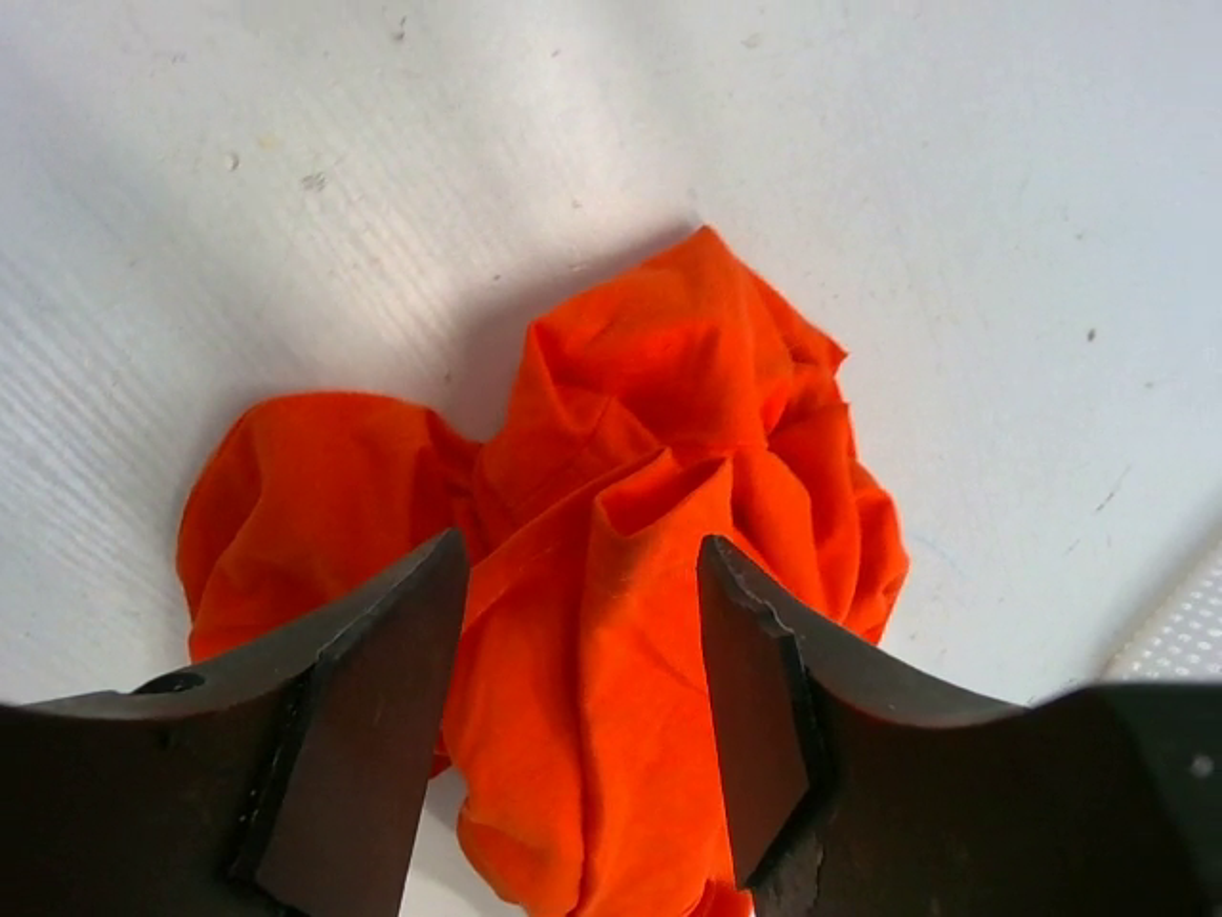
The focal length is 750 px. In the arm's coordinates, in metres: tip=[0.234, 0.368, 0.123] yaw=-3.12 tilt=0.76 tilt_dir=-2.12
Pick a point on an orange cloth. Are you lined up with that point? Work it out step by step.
Orange cloth: at (680, 415)
Going straight down, the gripper lands at: (459, 457)
Gap right in the image ≈ 0.055 m
Gap up in the image ≈ 0.014 m
Image right, in the arm's axes = (cos(yaw), sin(yaw)) = (cos(-3.12), sin(-3.12)) = (-1.000, -0.022)
Image up, in the arm's axes = (-sin(yaw), cos(yaw)) = (0.022, -1.000)
Move = gap right × image right + gap up × image up = 0.055 × (-1.000, -0.022) + 0.014 × (0.022, -1.000) = (-0.055, -0.015) m
Goal = tip + move = (0.234, 0.368) + (-0.055, -0.015) = (0.179, 0.353) m
Length of the move = √((-0.055)² + (-0.015)²) = 0.057 m
Lined up (within 0.02 m)? 0.057 ≥ 0.02, so no
